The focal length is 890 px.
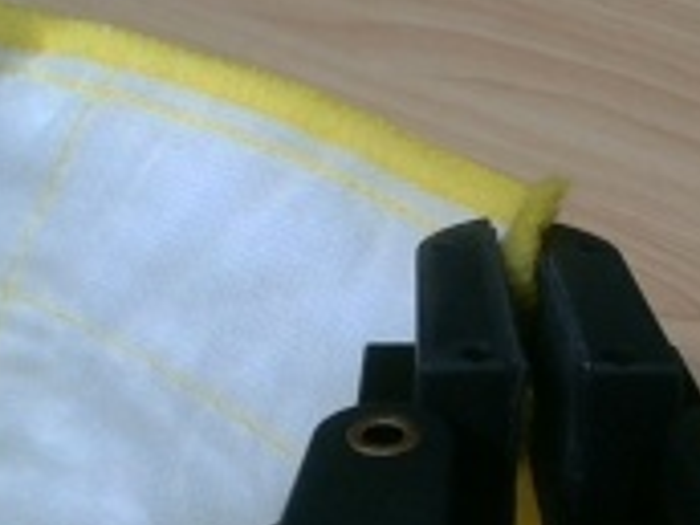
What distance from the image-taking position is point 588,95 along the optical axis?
0.253 meters

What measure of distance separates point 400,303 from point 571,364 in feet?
0.112

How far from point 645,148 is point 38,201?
16.4 cm

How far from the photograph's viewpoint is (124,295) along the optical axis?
0.125m

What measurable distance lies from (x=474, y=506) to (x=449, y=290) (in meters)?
0.021

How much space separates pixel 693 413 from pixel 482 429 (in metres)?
0.018

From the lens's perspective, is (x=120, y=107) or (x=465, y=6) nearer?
(x=120, y=107)

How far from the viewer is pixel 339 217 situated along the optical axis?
0.376 feet

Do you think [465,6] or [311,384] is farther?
[465,6]

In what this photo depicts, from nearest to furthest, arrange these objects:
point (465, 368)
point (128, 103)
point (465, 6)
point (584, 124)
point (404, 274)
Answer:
point (465, 368) < point (404, 274) < point (128, 103) < point (584, 124) < point (465, 6)

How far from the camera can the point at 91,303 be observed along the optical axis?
0.128m

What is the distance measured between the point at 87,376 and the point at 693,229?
0.502ft

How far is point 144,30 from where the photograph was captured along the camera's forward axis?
32.2 centimetres

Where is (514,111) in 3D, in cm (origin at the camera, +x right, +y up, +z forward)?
(4.9, 4.4, 25.6)

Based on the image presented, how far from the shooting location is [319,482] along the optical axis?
6.6cm

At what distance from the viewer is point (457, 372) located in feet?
0.241

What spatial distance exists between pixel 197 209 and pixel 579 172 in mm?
141

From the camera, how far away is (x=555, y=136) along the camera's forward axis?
24.6 cm

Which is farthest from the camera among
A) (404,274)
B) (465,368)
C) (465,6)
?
(465,6)

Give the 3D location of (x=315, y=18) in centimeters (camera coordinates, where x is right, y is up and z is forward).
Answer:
(-1.1, 8.4, 30.4)

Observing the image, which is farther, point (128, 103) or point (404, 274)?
point (128, 103)

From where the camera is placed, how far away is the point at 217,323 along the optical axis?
0.384 ft

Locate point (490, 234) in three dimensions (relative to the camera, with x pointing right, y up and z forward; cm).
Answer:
(1.6, 0.3, 10.0)
